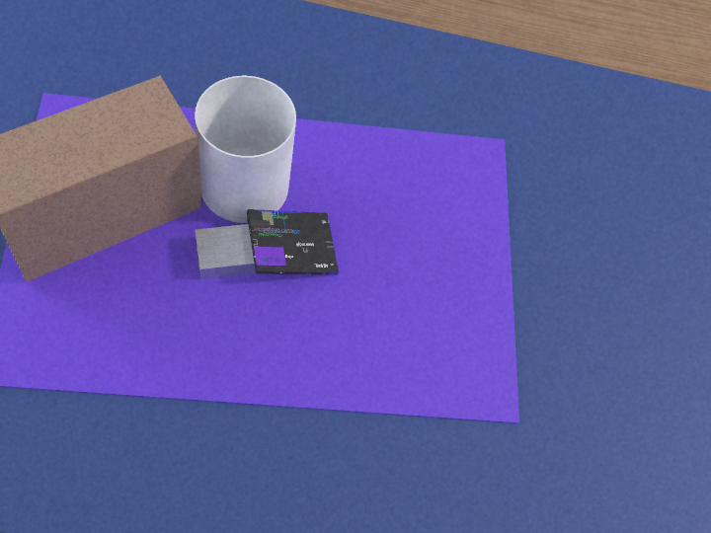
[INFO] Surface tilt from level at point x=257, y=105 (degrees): 90
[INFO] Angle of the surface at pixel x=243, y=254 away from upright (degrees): 90
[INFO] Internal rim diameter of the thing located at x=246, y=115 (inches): 3.5
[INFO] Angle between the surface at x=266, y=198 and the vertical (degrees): 0
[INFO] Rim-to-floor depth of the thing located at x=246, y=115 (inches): 4.5
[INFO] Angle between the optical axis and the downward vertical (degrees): 28
